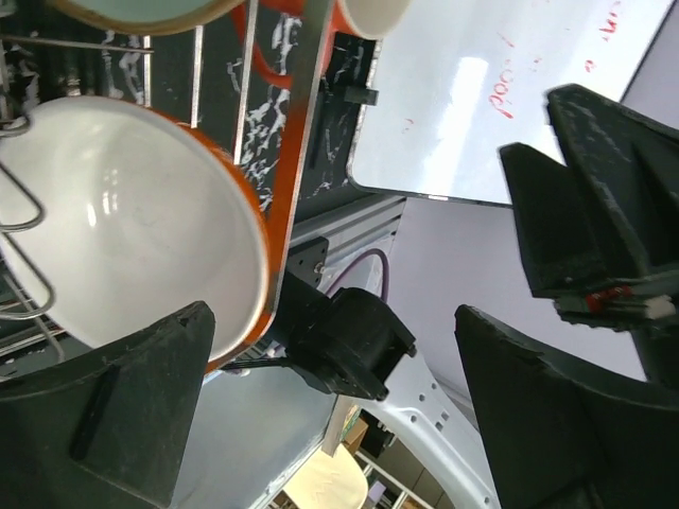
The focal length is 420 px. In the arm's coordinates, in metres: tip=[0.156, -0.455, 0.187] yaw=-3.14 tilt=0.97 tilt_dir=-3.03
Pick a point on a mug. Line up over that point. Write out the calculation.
Mug: pixel (362, 18)
Spot straight below the gripper: (224, 249)
Gap right in the image ≈ 0.123 m
Gap up in the image ≈ 0.060 m
Image right, in the arm's axes = (cos(yaw), sin(yaw)) = (cos(-3.14), sin(-3.14)) = (-1.000, -0.002)
Image up, in the arm's axes = (-sin(yaw), cos(yaw)) = (0.002, -1.000)
Move = gap right × image right + gap up × image up = 0.123 × (-1.000, -0.002) + 0.060 × (0.002, -1.000) = (-0.123, -0.060) m
Goal = tip + move = (0.156, -0.455) + (-0.123, -0.060) = (0.033, -0.515) m
Length of the move = √((-0.123)² + (-0.060)²) = 0.137 m
Already lined up (within 0.02 m)? 0.137 ≥ 0.02, so no
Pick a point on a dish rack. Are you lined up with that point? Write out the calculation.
Dish rack: pixel (15, 313)
Spot straight below the gripper: (224, 249)
Gap right in the image ≈ -0.063 m
Gap up in the image ≈ -0.048 m
Image right, in the arm's axes = (cos(yaw), sin(yaw)) = (cos(-3.14), sin(-3.14)) = (-1.000, -0.002)
Image up, in the arm's axes = (-sin(yaw), cos(yaw)) = (0.002, -1.000)
Move = gap right × image right + gap up × image up = -0.063 × (-1.000, -0.002) + (-0.048) × (0.002, -1.000) = (0.063, 0.048) m
Goal = tip + move = (0.156, -0.455) + (0.063, 0.048) = (0.219, -0.407) m
Length of the move = √(0.063² + 0.048²) = 0.079 m
Lined up (within 0.02 m)? 0.079 ≥ 0.02, so no
